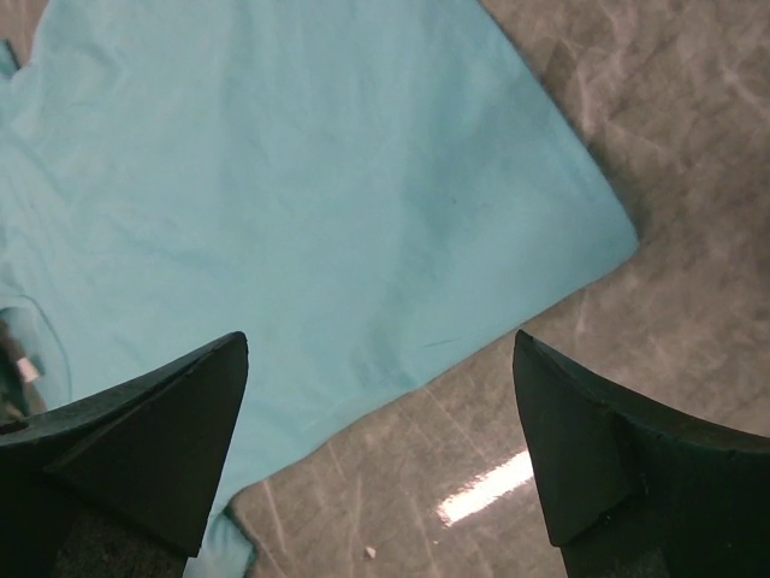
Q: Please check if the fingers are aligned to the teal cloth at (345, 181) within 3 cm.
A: no
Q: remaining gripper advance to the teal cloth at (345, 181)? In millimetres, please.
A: 152
